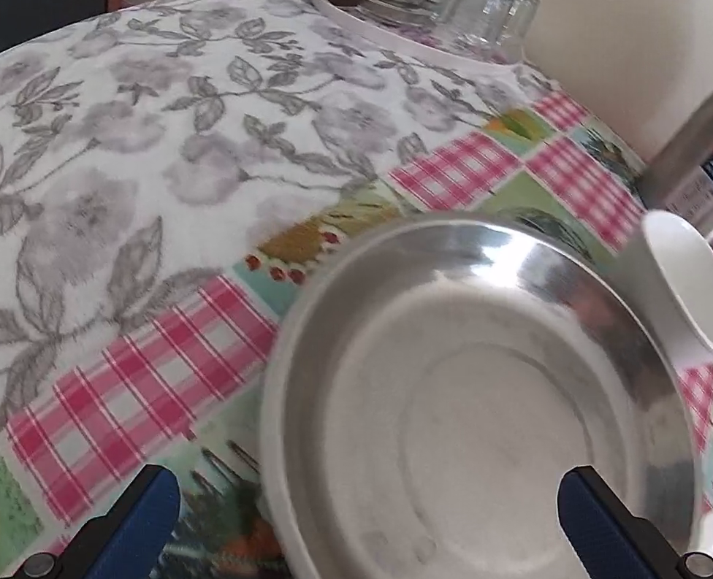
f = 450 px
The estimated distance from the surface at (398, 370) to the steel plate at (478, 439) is 4.9 cm.
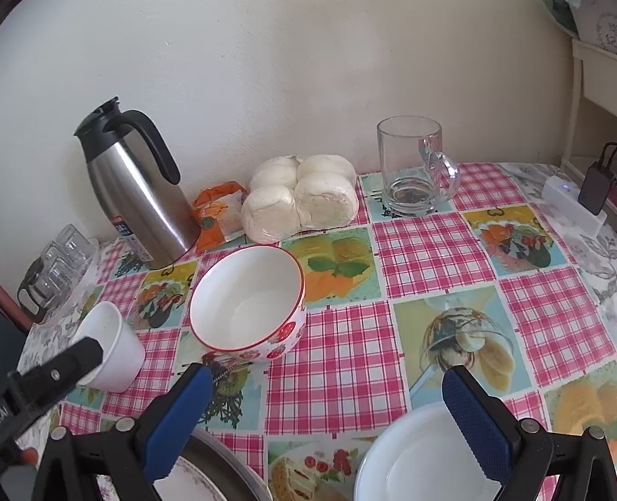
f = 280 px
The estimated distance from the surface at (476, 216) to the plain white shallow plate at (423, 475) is 31.3 cm.
